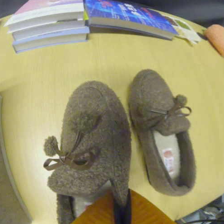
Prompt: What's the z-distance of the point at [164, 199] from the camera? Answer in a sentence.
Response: I'd say 8.9 inches.

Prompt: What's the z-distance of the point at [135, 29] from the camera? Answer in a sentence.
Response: I'd say 12.7 inches.

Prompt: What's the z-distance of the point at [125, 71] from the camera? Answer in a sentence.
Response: I'd say 11.6 inches.

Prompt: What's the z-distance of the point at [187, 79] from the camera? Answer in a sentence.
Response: I'd say 13.3 inches.

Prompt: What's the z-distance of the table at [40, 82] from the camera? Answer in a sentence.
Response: I'd say 9.6 inches.

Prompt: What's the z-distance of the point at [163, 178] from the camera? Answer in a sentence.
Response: I'd say 7.0 inches.

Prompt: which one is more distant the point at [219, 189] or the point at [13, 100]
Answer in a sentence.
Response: I think the point at [219, 189].

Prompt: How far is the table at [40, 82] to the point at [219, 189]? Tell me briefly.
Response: approx 20.0 inches

